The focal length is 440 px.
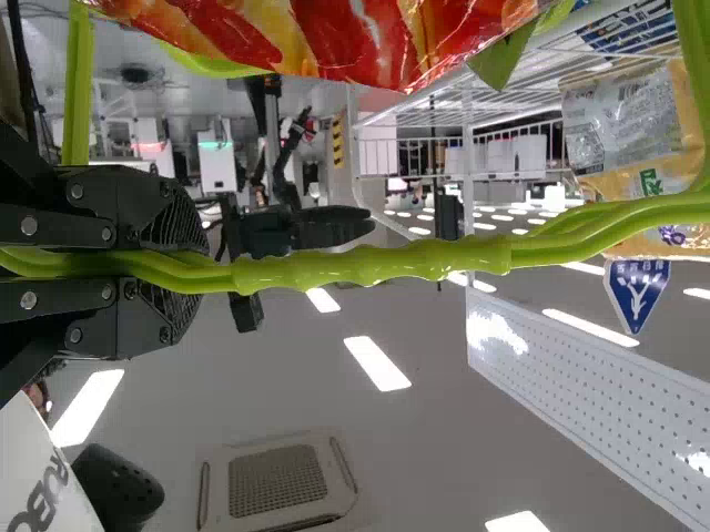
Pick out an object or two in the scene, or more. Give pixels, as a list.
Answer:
- blue triangular sign [637, 293]
- white panel [33, 443]

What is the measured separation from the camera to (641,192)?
0.47 meters

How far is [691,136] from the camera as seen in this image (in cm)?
42.3
